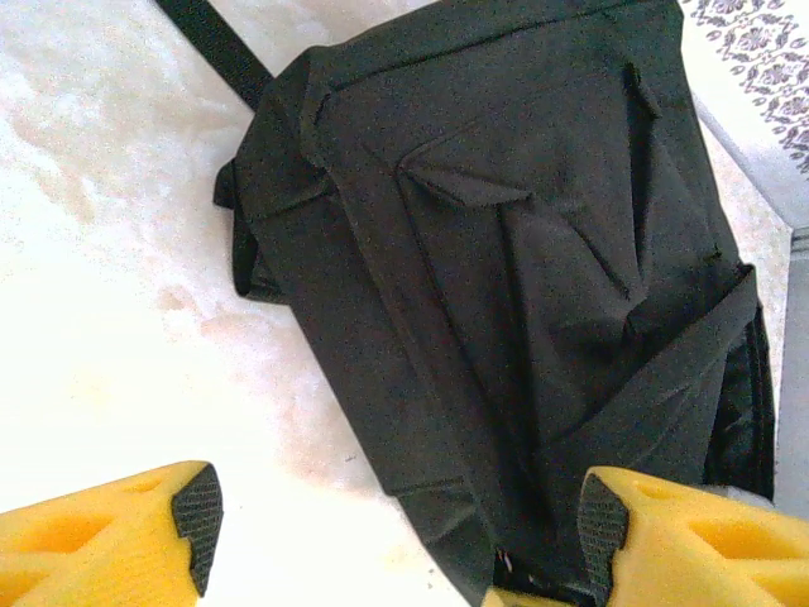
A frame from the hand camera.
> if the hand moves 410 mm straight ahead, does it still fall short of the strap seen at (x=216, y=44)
no
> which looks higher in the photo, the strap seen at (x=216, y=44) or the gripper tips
the strap seen at (x=216, y=44)
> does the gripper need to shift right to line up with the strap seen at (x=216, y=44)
no
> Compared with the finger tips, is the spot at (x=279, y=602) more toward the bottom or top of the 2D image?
bottom
